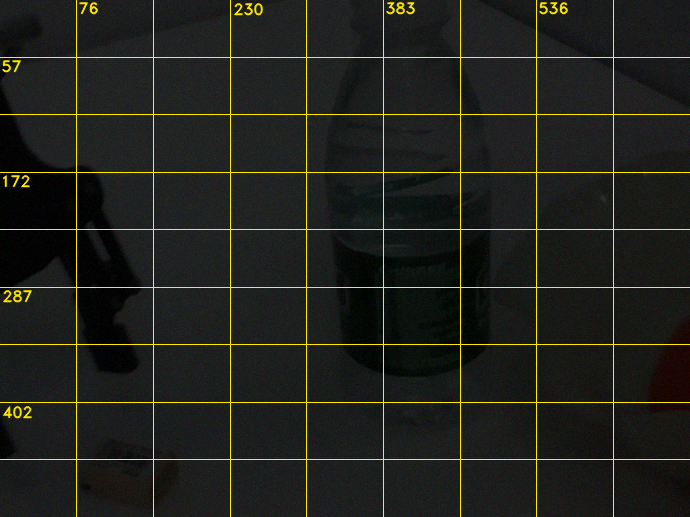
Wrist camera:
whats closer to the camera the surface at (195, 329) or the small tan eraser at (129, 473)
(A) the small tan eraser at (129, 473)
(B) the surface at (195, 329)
A
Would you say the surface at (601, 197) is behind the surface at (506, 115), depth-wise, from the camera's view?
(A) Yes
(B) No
B
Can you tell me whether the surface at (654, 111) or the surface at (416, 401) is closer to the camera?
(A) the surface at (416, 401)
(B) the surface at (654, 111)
A
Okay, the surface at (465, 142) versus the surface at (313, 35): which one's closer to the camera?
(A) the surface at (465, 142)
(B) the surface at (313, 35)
A
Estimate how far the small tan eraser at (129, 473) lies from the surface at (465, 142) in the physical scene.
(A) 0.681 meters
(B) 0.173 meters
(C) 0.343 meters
B
